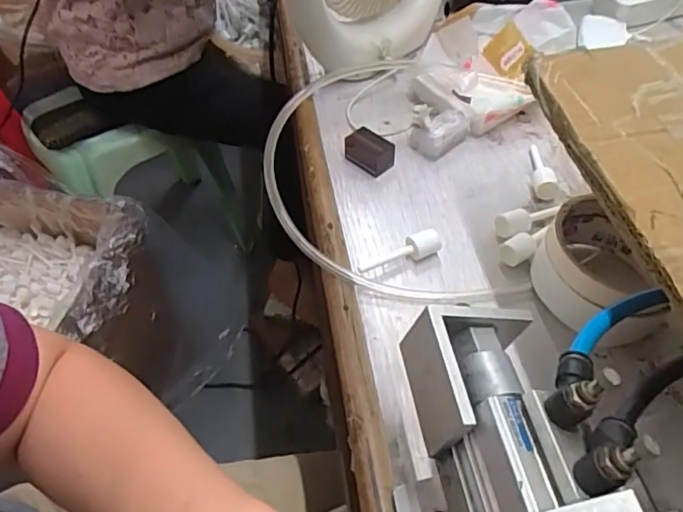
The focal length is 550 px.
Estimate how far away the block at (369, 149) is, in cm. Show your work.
Edges: (346, 136), (393, 166)
Real span ≈ 4.8 cm
Span in pixels = √((393 - 346)² + (166 - 136)²) = 56 px
Distance from the camera = focal length × real span / span in pixels = 550 × 4.8 / 56 = 47.1 cm
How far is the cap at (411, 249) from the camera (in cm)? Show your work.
Edges: (358, 269), (440, 239)
Real span ≈ 6.3 cm
Span in pixels = √((440 - 358)² + (269 - 239)²) = 87 px
Distance from the camera = focal length × real span / span in pixels = 550 × 6.3 / 87 = 39.8 cm
